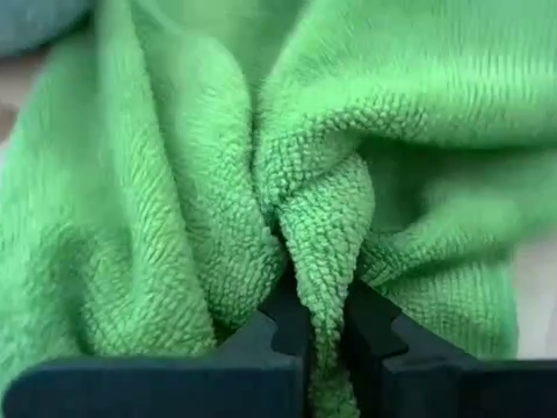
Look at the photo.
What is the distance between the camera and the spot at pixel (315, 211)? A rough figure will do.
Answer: It's about 9 centimetres away.
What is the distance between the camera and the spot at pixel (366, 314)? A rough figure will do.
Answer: It's about 7 centimetres away.
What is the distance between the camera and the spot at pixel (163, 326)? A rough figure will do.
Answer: It's about 9 centimetres away.
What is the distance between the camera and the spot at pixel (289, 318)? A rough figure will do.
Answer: It's about 7 centimetres away.
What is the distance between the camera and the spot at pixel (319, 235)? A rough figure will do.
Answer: It's about 9 centimetres away.
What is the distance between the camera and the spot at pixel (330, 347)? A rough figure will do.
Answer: It's about 8 centimetres away.
